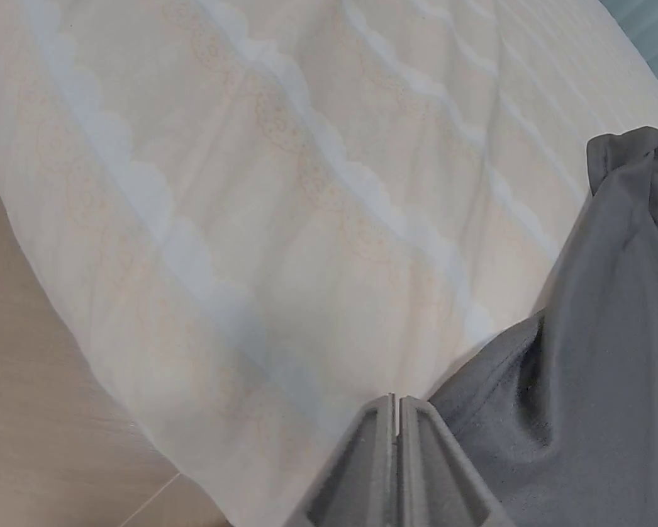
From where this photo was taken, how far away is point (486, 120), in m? around 0.175 meters
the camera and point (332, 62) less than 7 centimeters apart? nope
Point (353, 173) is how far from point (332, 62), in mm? around 63 millimeters
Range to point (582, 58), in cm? around 30.2 centimeters
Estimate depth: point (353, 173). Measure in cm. around 13.6 centimeters
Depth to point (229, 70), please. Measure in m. around 0.128 meters
